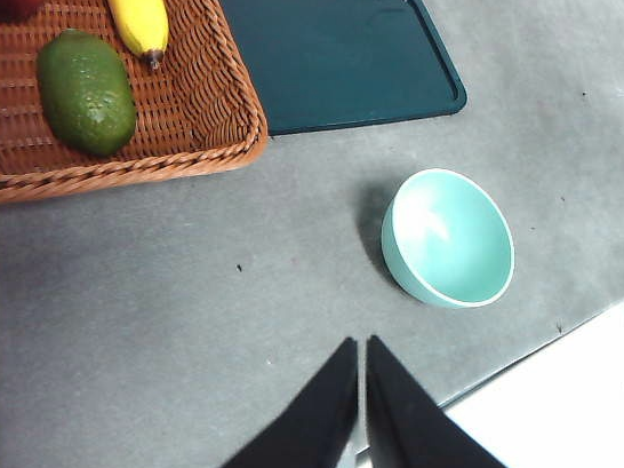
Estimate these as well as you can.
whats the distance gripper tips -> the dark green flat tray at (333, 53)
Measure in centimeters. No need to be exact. 43 cm
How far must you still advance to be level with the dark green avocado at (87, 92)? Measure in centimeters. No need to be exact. 22 cm
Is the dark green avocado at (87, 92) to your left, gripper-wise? yes
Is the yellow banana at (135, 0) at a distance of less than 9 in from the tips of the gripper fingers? no
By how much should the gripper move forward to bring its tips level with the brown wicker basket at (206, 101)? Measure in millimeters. 288 mm
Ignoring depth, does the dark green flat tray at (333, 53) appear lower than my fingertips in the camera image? no
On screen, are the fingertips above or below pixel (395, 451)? above
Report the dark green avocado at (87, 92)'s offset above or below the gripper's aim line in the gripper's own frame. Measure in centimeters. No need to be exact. up by 4 cm
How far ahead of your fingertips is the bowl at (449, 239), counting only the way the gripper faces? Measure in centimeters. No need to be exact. 34 cm
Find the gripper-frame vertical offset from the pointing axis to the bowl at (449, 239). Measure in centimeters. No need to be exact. down by 11 cm
